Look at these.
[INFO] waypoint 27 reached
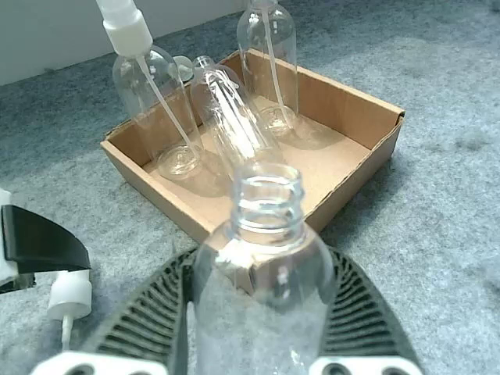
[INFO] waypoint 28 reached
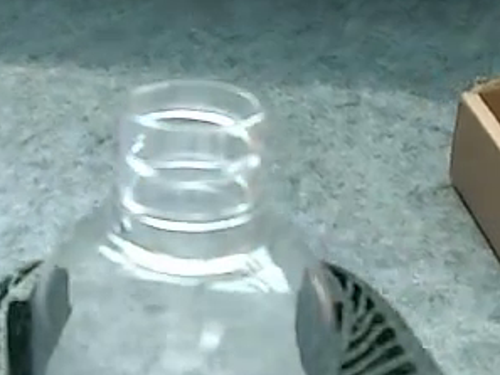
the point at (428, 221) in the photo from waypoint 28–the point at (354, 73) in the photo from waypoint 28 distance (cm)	9
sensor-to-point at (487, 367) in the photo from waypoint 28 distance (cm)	25
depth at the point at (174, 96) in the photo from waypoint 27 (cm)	24
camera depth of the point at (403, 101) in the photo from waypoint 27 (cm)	31
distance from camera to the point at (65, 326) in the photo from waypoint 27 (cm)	20
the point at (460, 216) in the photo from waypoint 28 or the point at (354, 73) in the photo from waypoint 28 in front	point at (460, 216) in the photo from waypoint 28
